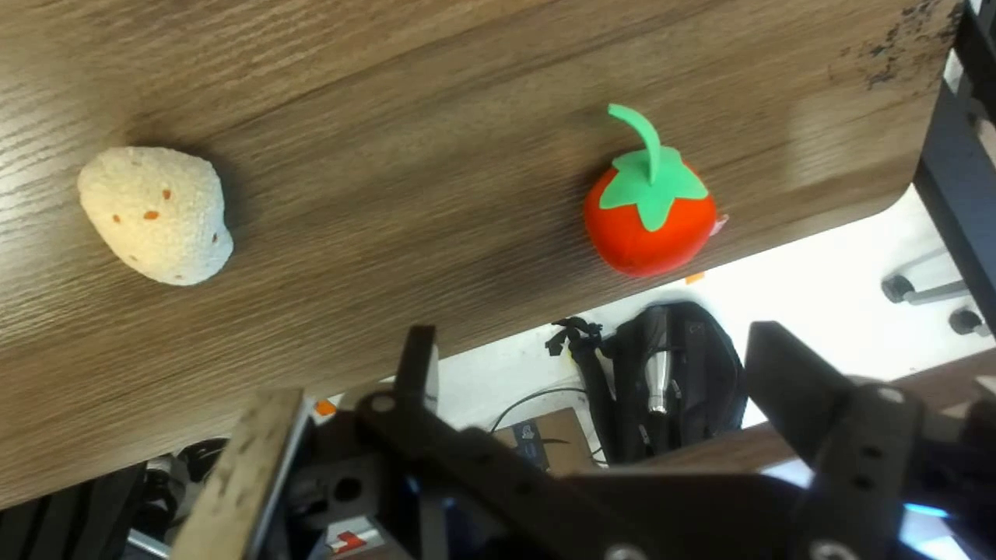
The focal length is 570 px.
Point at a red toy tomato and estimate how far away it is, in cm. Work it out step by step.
Pixel: (650, 232)
Edge pixels: (590, 239), (679, 154)
Size in pixels = sqrt((679 - 590)^2 + (239 - 154)^2) = 123 px
Physical size ≈ 4.8 cm
Distance = focal length * physical size / size in pixels = 570 * 4.8 / 123 = 22.2 cm
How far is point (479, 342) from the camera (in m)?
0.309
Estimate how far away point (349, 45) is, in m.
0.194
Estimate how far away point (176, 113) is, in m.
0.198
